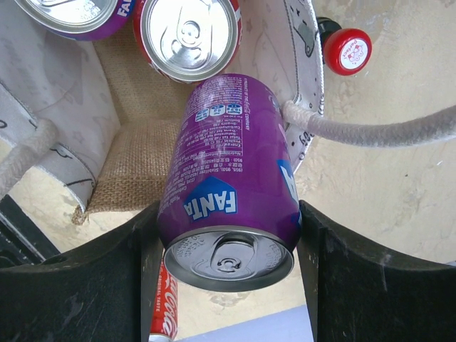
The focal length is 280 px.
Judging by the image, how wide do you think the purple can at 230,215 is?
0.058 metres

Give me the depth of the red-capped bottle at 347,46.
0.217 metres

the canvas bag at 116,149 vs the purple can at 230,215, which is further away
the canvas bag

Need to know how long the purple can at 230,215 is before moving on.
0.115 metres

